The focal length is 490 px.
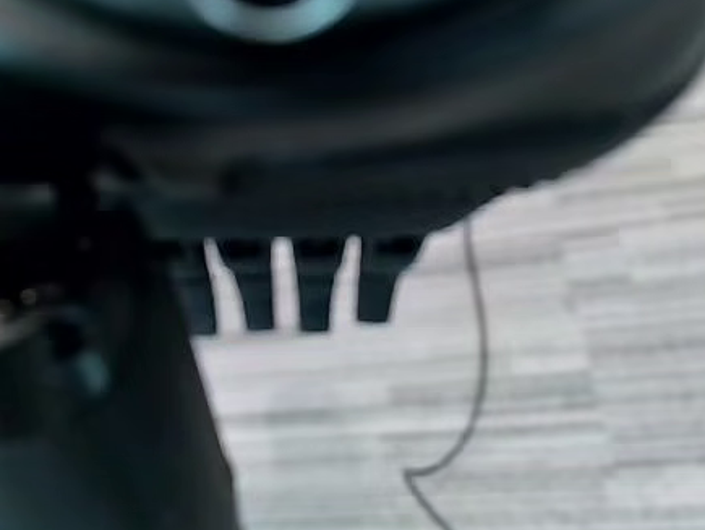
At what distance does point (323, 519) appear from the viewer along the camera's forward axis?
1.861ft

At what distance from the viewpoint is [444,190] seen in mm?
72

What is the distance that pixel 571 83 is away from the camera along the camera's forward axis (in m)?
0.061

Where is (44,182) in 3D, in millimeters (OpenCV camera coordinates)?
(-38, -10, 59)

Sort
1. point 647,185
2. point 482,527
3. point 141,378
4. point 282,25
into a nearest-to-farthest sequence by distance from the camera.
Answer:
point 282,25 < point 141,378 < point 482,527 < point 647,185

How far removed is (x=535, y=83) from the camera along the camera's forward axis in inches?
2.36

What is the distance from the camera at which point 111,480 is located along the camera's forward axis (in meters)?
0.068

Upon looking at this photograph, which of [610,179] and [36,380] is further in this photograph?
[610,179]

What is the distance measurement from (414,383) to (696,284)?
0.364 meters

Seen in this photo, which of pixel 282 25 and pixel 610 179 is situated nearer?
pixel 282 25

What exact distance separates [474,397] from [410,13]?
24.35 inches

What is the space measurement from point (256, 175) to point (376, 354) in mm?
612

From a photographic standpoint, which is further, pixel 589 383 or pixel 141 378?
pixel 589 383

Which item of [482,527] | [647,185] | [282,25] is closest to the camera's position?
[282,25]

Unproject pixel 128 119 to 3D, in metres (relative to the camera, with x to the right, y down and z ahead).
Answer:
(-0.024, -0.016, 0.054)

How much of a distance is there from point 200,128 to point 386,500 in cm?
60.0

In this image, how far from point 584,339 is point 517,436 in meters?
0.150

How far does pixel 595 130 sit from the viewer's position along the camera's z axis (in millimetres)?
67

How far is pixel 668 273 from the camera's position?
0.662 m

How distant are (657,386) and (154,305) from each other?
2.201 feet

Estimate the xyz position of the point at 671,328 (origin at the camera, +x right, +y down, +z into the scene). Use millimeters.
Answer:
(385, 80, 632)

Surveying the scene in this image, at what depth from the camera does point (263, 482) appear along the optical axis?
597 millimetres

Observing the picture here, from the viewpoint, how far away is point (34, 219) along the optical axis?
60 millimetres
